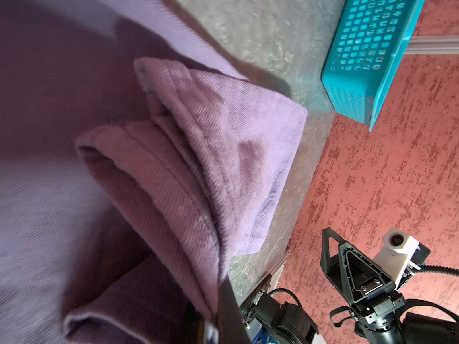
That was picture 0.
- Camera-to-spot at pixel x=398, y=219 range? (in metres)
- The spot at pixel x=398, y=219 sits about 0.666 m away.
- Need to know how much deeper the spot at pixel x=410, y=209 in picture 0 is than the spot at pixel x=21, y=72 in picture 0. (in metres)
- Looks like 0.585 m.
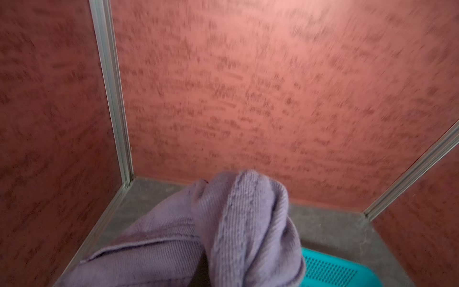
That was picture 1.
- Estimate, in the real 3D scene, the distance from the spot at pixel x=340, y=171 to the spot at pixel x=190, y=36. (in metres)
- Looks like 0.753 m.
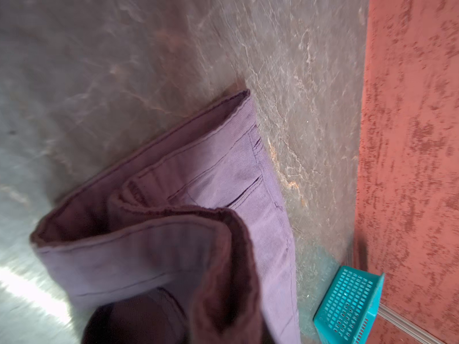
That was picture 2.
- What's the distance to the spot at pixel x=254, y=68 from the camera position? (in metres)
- Roughly 0.197 m from the viewpoint.
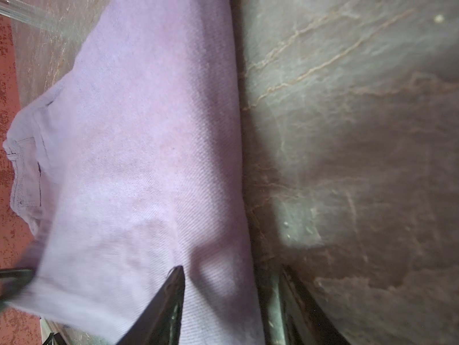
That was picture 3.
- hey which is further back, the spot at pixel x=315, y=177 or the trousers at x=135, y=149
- The trousers at x=135, y=149 are the more distant one.
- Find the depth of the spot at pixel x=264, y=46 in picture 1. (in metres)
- Somewhere near 0.449 m.
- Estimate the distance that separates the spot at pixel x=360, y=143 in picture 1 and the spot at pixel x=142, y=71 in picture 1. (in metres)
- 0.810 m
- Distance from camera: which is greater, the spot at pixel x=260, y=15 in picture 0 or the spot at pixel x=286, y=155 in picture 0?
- The spot at pixel x=286, y=155 in picture 0 sits farther back.
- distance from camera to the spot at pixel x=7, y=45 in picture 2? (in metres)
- Roughly 0.091 m from the viewpoint.
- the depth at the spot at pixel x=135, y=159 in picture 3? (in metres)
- Maybe 0.120 m.
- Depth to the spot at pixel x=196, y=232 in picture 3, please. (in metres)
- Estimated at 0.098 m.
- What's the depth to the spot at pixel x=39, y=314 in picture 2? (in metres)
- The camera is 0.124 m from the spot at pixel x=39, y=314 in picture 2.
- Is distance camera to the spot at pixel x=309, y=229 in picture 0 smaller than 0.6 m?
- no
